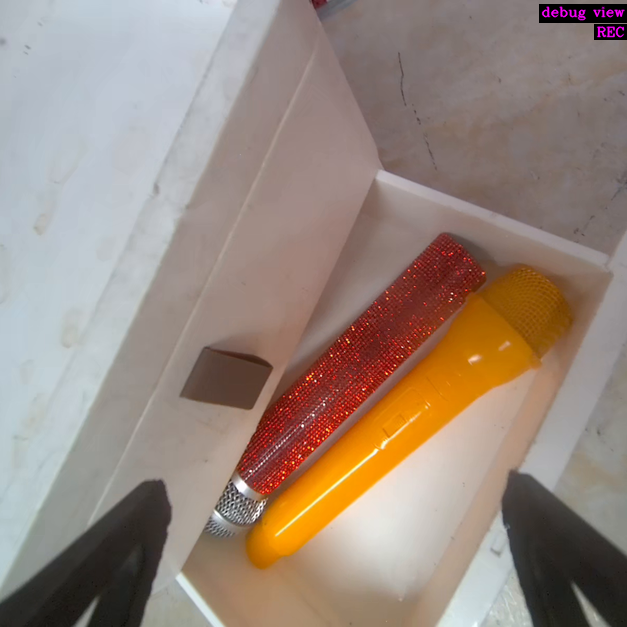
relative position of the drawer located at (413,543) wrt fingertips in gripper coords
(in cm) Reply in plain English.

5.0 centimetres right, 13.6 centimetres down and 7.5 centimetres forward to reach the drawer located at (413,543).

